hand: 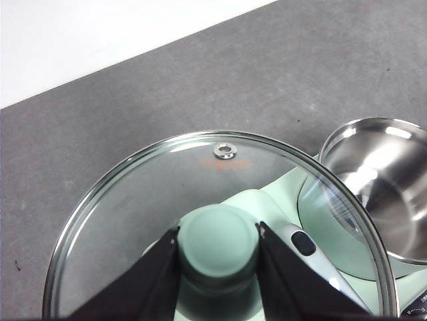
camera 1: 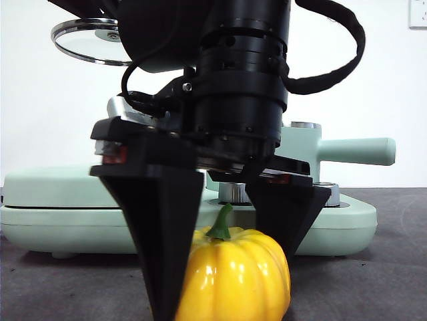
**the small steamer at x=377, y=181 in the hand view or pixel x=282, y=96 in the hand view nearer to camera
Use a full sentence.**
Out of the small steamer at x=377, y=181 in the hand view and pixel x=282, y=96 in the hand view, closest to the camera is the small steamer at x=377, y=181 in the hand view.

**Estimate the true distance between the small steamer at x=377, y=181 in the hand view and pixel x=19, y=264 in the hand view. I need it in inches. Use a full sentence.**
distance from the small steamer at x=377, y=181 in the hand view to pixel x=19, y=264 in the hand view is roughly 18.0 inches

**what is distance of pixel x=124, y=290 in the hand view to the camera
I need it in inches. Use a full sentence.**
Pixel x=124, y=290 in the hand view is at a depth of 3.0 inches.

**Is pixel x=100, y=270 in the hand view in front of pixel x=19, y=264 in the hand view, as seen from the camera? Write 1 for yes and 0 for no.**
1

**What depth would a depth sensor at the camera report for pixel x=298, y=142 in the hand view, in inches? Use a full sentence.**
Measured from the camera, pixel x=298, y=142 in the hand view is 19.2 inches away.

